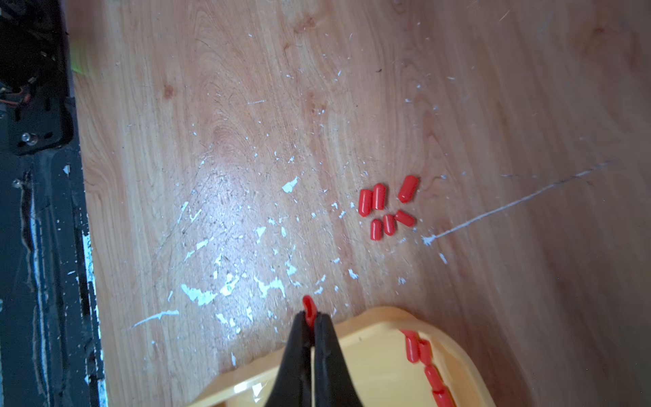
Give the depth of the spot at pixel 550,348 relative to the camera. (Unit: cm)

approximately 19.8 cm

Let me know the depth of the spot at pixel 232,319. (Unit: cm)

approximately 22.7 cm

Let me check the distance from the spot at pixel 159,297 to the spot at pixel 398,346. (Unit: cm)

approximately 24.3 cm

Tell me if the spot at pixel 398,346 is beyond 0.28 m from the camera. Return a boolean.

false

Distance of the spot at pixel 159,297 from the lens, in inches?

approximately 9.3 in

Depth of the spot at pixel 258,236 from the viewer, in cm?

approximately 23.4 cm

